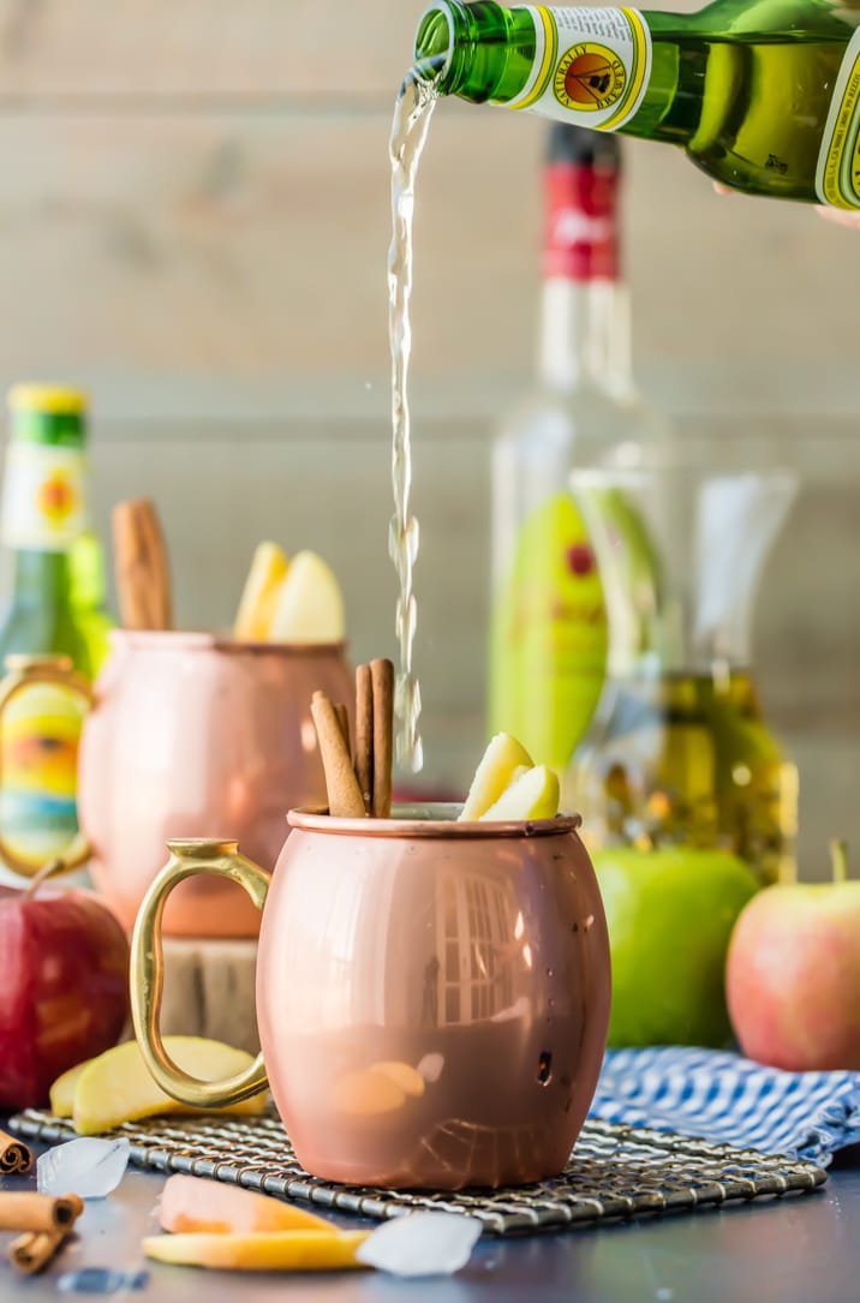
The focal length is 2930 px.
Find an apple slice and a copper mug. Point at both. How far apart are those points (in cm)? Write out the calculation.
Apple slice: at (261, 1250), depth ≈ 69.4 cm
Copper mug: at (410, 994), depth ≈ 72.4 cm
Difference across the image ≈ 6.7 cm
Depth difference = 72.4 - 69.4 = 3.0 cm
Distance = sqrt(difference across the image^2 + depth difference^2) = sqrt(6.7^2 + 3.0^2) = 7.3 cm
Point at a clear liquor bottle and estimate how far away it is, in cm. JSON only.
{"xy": [547, 456], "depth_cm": 139.2}
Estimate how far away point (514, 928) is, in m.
0.731
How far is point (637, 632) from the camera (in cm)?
118.9
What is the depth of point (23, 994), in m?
0.841
